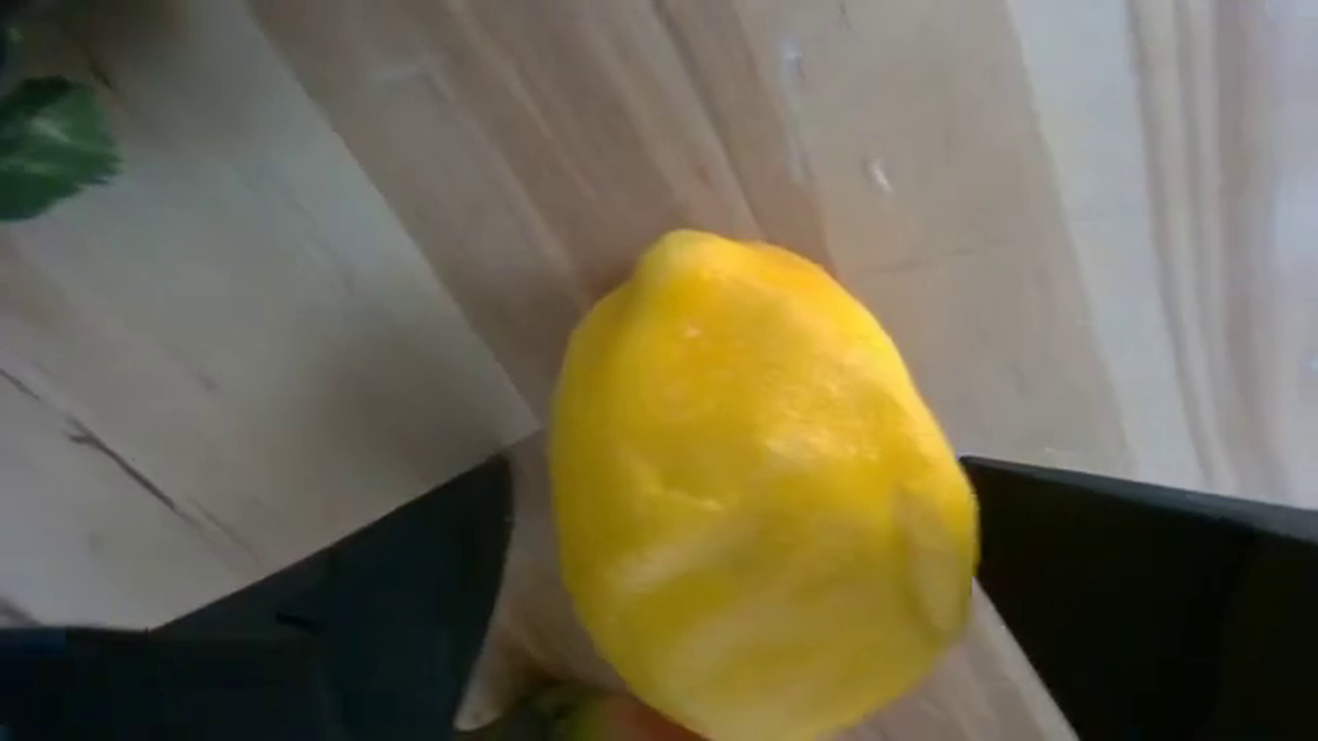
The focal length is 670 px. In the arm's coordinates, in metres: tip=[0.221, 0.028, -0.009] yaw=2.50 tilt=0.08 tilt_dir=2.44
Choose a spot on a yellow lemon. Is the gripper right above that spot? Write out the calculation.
Yellow lemon: pixel (752, 474)
Going straight down, the gripper lands at: (737, 485)
Offset right in the picture ≈ -0.004 m
Offset up in the picture ≈ 0.019 m
Picture right, in the arm's axes = (cos(yaw), sin(yaw)) = (cos(2.50), sin(2.50)) = (-0.801, 0.598)
Picture up, in the arm's axes = (-sin(yaw), cos(yaw)) = (-0.598, -0.801)
Move = offset right × picture right + offset up × picture up = -0.004 × (-0.801, 0.598) + 0.019 × (-0.598, -0.801) = (-0.008, -0.018) m
Target = tip + move = (0.221, 0.028) + (-0.008, -0.018) = (0.213, 0.010) m
Length of the move = √((-0.008)² + (-0.018)²) = 0.01970 m
Lined up (within 0.02 m)? 0.01970 < 0.02, so yes
